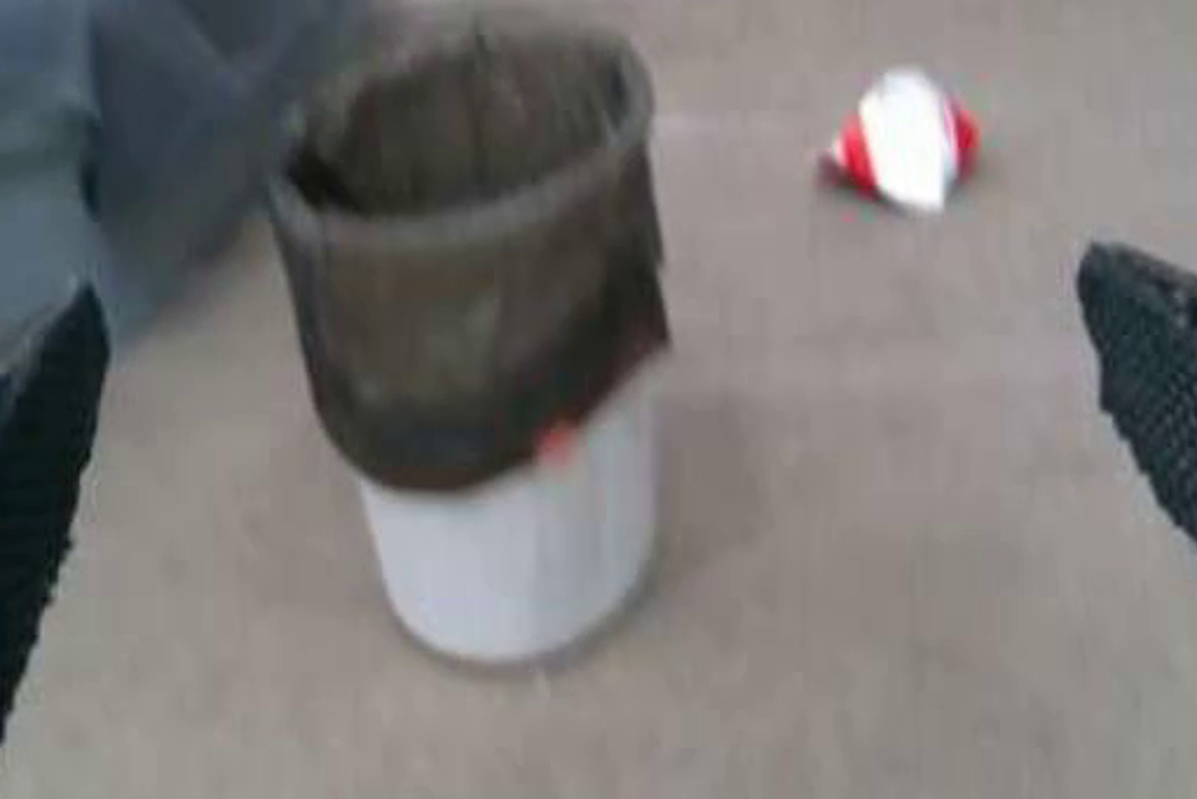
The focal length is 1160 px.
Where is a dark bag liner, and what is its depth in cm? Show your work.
Position in the image: (443, 233)
Opposite edges: (285, 268), (659, 243)
Size in the image = sqrt((659 - 285)^2 + (268 - 243)^2) = 375 px
Actual size ≈ 20.8 cm
Distance from the camera = focal length * actual size / size in the image = 1160 * 20.8 / 375 = 64.3 cm
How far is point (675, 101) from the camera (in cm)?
130.7
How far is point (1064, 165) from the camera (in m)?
1.027
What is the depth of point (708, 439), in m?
0.822
